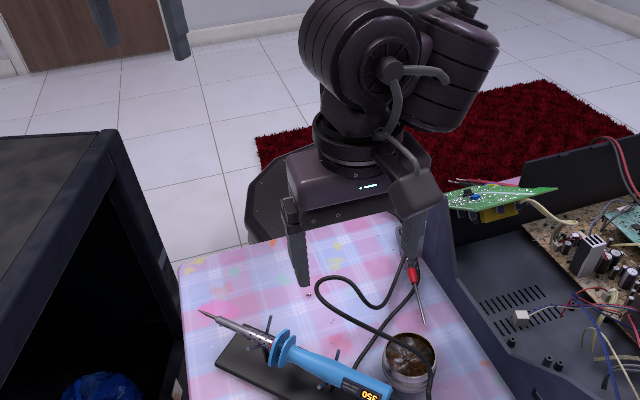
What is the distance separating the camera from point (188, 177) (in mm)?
1740

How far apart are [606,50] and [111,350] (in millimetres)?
2685

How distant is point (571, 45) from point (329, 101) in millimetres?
2667

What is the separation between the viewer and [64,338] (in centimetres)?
103.9

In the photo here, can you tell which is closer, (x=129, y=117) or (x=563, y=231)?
(x=563, y=231)

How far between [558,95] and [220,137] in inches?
59.75

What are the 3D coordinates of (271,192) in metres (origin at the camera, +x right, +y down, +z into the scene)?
(-0.131, -0.020, 1.220)

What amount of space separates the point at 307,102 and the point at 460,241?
1.637 meters

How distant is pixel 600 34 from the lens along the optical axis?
101.71 inches

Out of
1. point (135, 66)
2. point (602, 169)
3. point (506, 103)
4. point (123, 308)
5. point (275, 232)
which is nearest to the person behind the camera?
point (602, 169)

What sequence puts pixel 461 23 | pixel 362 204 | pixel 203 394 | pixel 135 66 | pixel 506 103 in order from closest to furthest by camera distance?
pixel 461 23
pixel 362 204
pixel 203 394
pixel 506 103
pixel 135 66

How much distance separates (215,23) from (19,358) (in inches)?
85.82

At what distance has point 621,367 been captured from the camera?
414 mm

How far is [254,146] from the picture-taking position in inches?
74.07

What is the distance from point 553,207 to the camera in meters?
0.633

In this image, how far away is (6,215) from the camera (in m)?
0.555

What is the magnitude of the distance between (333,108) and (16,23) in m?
2.788

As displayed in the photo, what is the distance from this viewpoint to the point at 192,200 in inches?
64.24

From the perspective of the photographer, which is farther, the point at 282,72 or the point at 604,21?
the point at 604,21

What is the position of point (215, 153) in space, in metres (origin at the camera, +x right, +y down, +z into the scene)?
(-0.428, -0.190, 1.857)

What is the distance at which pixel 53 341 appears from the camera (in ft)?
3.431

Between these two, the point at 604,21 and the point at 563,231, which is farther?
the point at 604,21

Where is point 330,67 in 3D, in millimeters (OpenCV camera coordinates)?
(6, -81, 278)
